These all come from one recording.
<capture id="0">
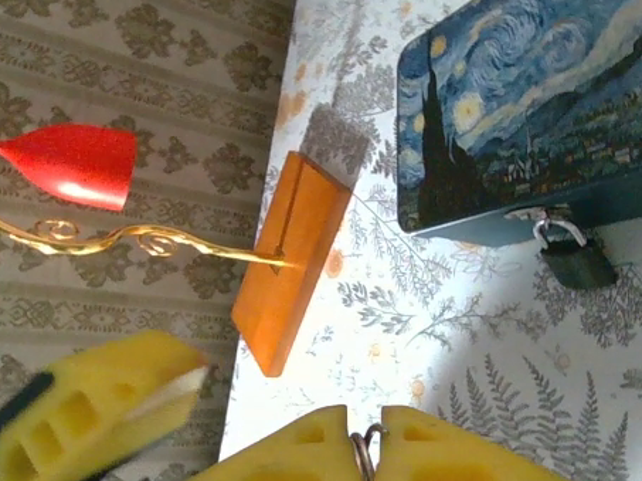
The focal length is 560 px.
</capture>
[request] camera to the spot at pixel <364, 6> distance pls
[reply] 55.4 centimetres
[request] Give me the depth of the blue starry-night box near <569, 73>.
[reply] 24.5 centimetres
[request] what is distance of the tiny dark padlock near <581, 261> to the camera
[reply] 28.1 centimetres
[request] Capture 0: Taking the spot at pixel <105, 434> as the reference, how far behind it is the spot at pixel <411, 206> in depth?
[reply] 18.4 centimetres
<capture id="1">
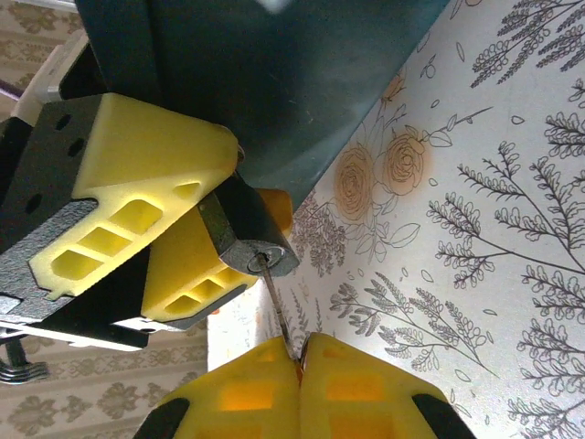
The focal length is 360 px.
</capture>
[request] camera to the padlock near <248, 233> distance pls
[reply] 9.4 centimetres
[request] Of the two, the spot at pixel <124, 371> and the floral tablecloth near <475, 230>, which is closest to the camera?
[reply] the floral tablecloth near <475, 230>
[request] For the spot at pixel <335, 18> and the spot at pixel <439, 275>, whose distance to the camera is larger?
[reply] the spot at pixel <439, 275>
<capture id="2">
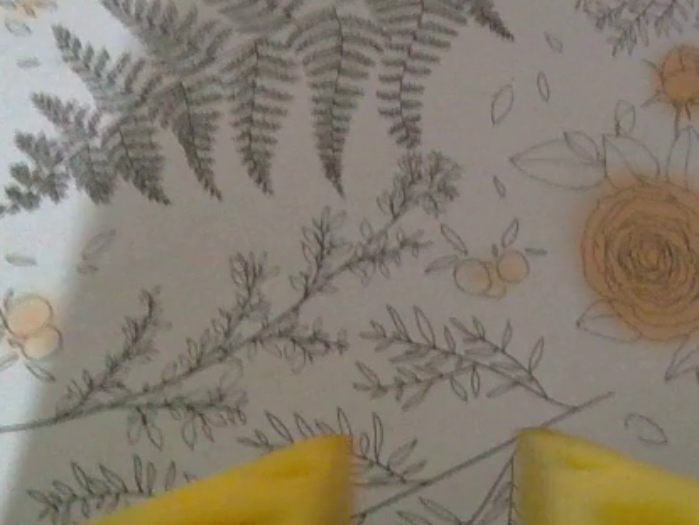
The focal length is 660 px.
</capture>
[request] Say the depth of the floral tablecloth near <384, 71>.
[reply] 18.0 centimetres
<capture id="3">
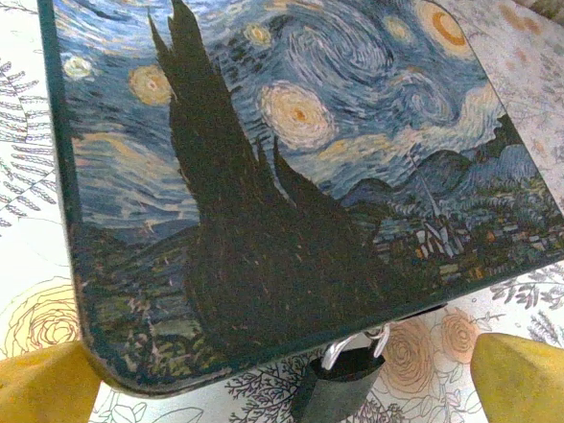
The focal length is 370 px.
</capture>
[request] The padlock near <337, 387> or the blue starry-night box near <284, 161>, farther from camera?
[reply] the padlock
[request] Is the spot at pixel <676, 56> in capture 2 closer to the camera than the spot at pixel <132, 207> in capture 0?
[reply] yes
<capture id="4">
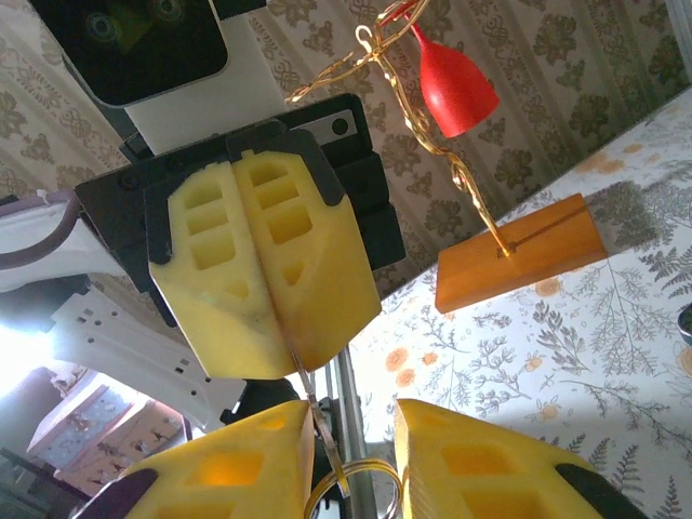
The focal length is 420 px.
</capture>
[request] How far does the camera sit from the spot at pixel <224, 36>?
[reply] 12.1 centimetres
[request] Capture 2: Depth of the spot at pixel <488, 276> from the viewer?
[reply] 16.3 centimetres
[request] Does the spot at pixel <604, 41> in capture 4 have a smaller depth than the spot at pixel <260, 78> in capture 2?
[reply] no
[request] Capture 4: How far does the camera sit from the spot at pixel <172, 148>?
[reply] 14.9 centimetres
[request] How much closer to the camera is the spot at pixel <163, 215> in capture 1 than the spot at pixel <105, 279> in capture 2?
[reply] 7.0 centimetres
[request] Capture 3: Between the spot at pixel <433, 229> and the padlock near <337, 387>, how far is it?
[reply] 6.4 centimetres
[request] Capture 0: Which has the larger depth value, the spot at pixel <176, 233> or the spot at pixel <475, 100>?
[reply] the spot at pixel <176, 233>
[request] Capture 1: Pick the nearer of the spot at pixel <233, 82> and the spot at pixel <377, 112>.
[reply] the spot at pixel <233, 82>
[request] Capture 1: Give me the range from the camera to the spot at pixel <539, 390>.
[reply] 10.0 centimetres
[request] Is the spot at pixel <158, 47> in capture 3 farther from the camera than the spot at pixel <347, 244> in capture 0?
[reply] no
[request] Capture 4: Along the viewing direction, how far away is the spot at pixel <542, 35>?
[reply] 62.3 centimetres
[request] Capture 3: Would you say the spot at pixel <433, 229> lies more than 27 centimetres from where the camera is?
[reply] no
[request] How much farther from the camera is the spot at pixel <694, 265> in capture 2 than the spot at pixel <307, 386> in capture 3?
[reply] 2.9 centimetres
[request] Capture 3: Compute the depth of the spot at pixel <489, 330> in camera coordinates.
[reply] 21.3 centimetres
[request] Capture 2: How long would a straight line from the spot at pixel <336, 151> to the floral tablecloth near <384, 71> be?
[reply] 2.8 centimetres
